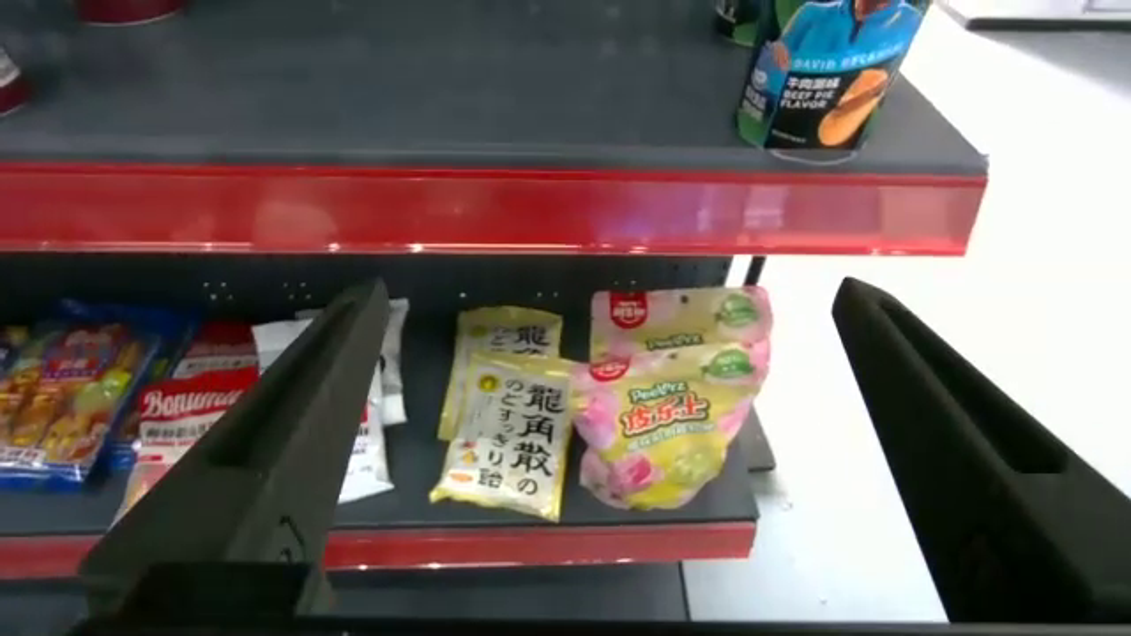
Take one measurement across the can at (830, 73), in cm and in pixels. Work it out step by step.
Real span ≈ 6.1 cm
Edge pixels: (751, 56), (889, 86)
Apparent span = √((889 − 751)² + (86 − 56)²) = 141 px
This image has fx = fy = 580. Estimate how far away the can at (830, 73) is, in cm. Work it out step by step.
Depth = focal length × real span ÷ apparent span = 580 × 6.1 ÷ 141 = 25.1 cm
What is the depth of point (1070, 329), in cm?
159.9
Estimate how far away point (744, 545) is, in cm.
60.9
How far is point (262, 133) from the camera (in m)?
0.278
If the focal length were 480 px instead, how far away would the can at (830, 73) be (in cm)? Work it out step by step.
Depth = focal length × real span ÷ apparent span = 480 × 6.1 ÷ 141 = 20.8 cm
